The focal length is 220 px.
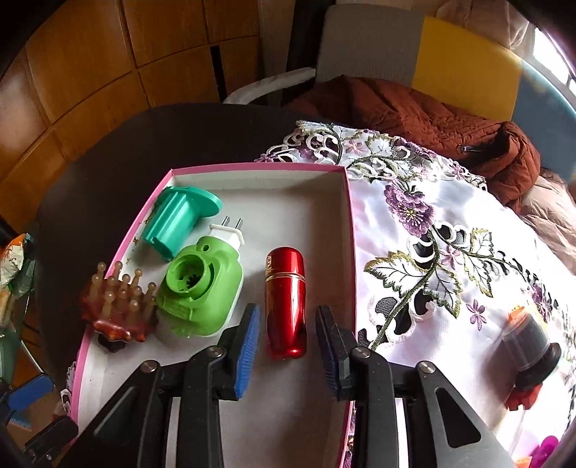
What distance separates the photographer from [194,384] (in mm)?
60

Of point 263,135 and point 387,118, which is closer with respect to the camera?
point 263,135

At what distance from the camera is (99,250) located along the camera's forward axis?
7.71 inches

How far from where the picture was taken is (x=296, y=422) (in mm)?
106

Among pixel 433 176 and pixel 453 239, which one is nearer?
pixel 453 239

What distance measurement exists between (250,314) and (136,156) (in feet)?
1.287

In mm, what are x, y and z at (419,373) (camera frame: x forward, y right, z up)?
(62, 49, -45)

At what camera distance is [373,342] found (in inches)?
5.37

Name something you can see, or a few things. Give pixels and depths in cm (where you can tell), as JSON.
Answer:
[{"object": "pink-rimmed box", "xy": [252, 166], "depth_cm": 20.1}, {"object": "red clip", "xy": [525, 397]}]

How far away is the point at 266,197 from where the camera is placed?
8.27 inches

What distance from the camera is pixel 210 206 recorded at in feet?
0.590

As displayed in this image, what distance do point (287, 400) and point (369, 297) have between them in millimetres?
92

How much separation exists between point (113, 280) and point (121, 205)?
185mm

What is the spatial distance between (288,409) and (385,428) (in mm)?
88

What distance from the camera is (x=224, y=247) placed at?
0.142 metres

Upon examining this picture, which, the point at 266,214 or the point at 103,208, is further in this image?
the point at 103,208

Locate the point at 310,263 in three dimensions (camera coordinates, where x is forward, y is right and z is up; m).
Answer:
(0.167, 0.018, -0.009)

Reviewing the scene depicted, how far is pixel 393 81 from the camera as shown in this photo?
1.721 feet
